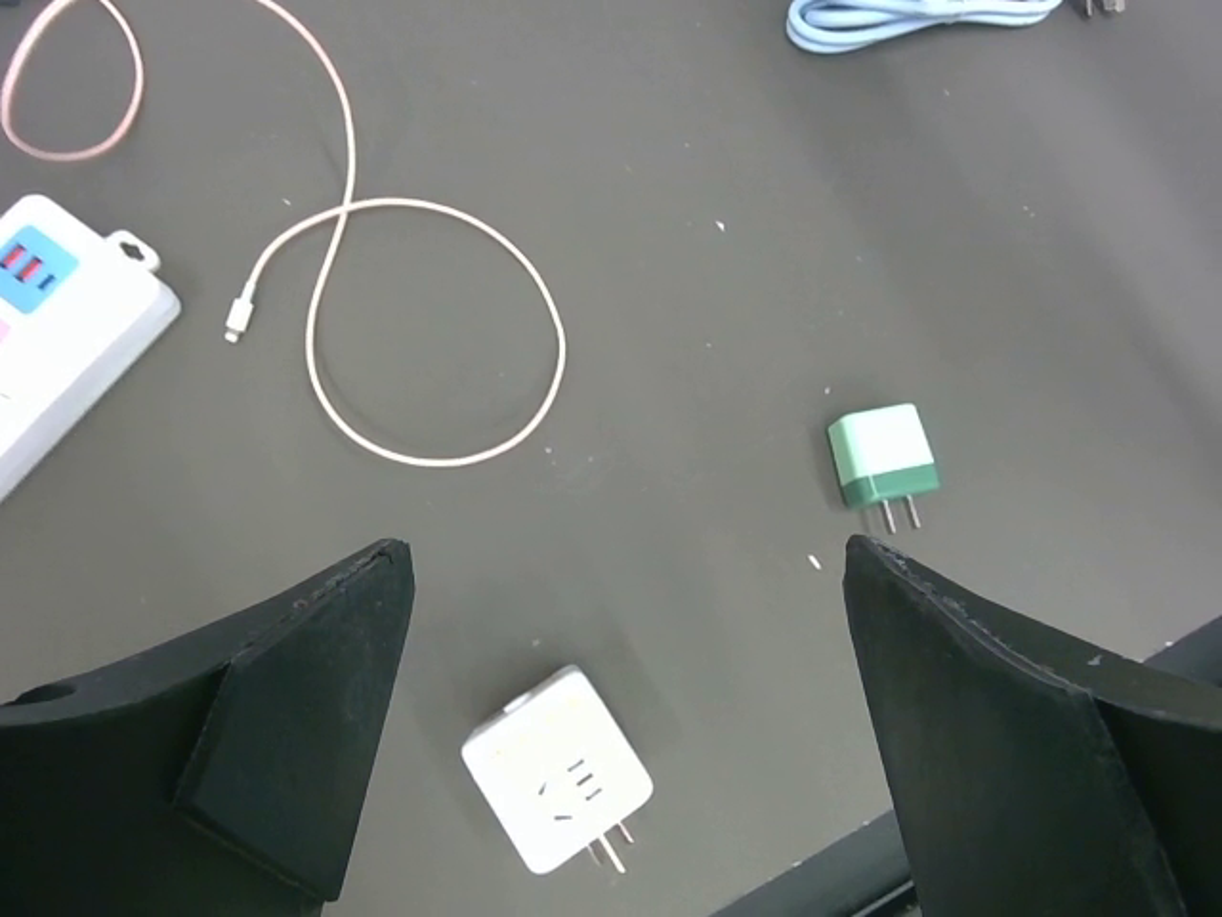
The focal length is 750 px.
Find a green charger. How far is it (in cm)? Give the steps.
Pixel: (881, 447)
Opposite edges: (839, 482), (931, 459)
Apparent size = sqrt((931 - 839)^2 + (482 - 459)^2) = 95 px
Physical size: about 4.5 cm
Distance = focal length * physical size / apparent size = 750 * 4.5 / 95 = 35.5 cm
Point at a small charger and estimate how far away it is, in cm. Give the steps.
Pixel: (558, 772)
Opposite edges: (504, 826), (630, 747)
Apparent size = sqrt((630 - 504)^2 + (826 - 747)^2) = 149 px
Physical size: about 5.6 cm
Distance = focal length * physical size / apparent size = 750 * 5.6 / 149 = 28.2 cm
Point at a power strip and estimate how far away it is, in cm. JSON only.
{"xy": [86, 304], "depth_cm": 33.7}
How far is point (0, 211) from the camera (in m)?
0.37
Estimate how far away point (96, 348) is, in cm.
33.6
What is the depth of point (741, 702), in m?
0.35
